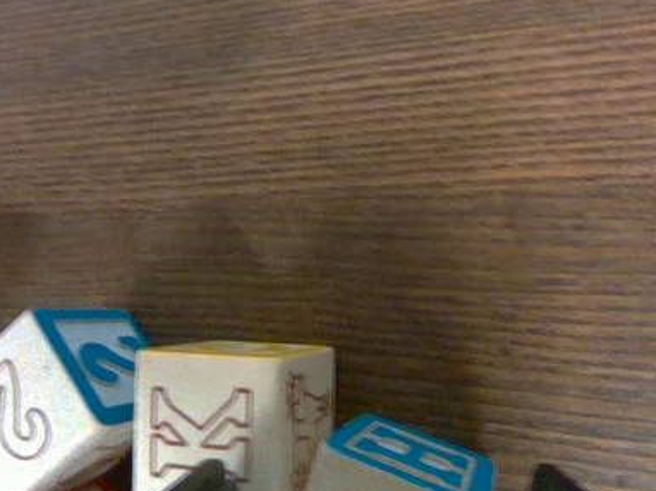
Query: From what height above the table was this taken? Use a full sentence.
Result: The camera is 12.3 centimetres above the table.
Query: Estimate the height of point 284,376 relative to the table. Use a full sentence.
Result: Point 284,376 is 2.9 centimetres above the table.
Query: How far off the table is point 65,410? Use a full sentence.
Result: Measured up from the table, point 65,410 is at 3.1 centimetres.
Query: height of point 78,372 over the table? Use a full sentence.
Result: Point 78,372 is 2.8 centimetres above the table.
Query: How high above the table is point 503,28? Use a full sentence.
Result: Measured up from the table, point 503,28 is at 0.0 centimetres.
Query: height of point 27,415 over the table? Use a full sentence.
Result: Measured up from the table, point 27,415 is at 3.1 centimetres.
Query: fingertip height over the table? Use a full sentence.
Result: The tool tip's height over the table is 3.0 centimetres.
